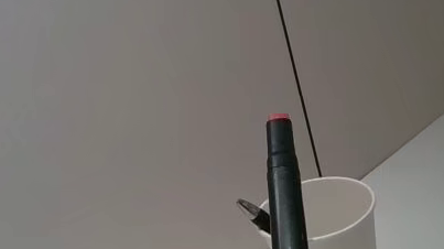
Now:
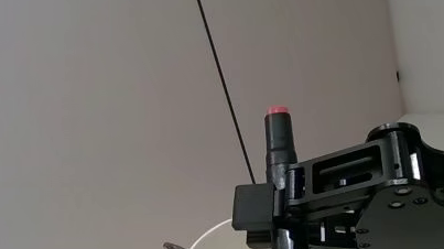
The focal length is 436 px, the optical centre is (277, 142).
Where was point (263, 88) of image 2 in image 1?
[330, 59]
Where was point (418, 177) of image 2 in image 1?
moved
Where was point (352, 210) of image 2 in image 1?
moved
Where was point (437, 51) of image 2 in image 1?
out of view
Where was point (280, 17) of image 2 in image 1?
out of view
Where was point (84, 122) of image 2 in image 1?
[166, 84]
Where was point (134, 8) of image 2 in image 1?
out of view
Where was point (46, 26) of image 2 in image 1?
out of view
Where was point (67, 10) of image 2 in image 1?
out of view
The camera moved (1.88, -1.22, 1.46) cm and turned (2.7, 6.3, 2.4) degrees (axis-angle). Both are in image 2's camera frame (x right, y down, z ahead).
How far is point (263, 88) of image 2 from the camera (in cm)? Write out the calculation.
Match in image 1: (330, 59)
Lens distortion: small
Without the rotation = (330, 59) rotated by (-2.7, -6.3, -2.4) degrees = (279, 80)
Parallax in x = 279 - 263 = 16 px
Pixels from centre = 279 - 277 = 2 px
Depth = (focal length · move right - pixels from centre · move ahead) / parallax = (436 · 1.88 - 2 · 1.46) / 16 = (819.68 - 2.92) / 16 = 816.76 / 16 = 51.0 cm
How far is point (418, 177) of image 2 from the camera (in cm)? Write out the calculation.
Match in image 1: it moved, so can't triangulate
Depth ≈ 14.5 cm
